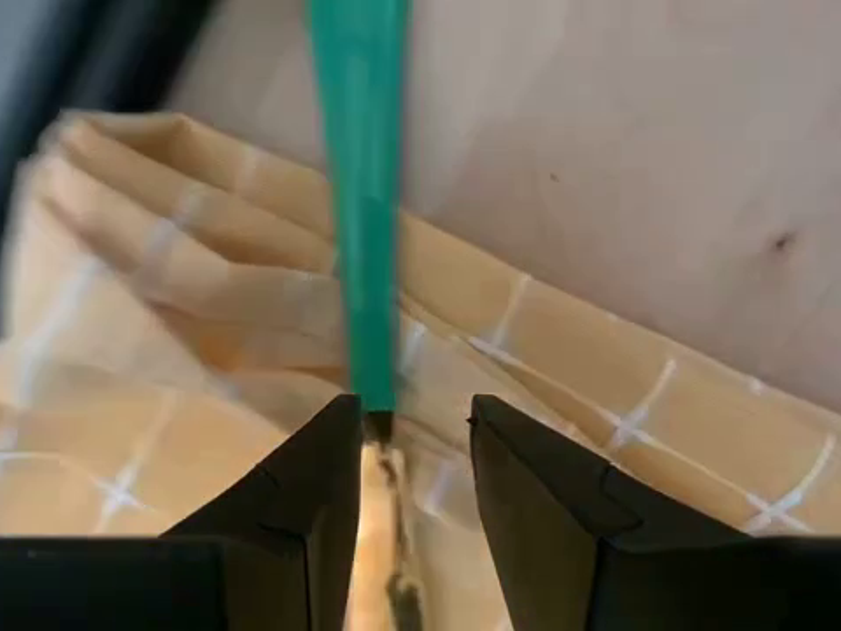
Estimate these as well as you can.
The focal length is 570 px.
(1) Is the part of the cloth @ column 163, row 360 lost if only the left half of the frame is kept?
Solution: no
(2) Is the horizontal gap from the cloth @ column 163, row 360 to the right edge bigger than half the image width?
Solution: yes
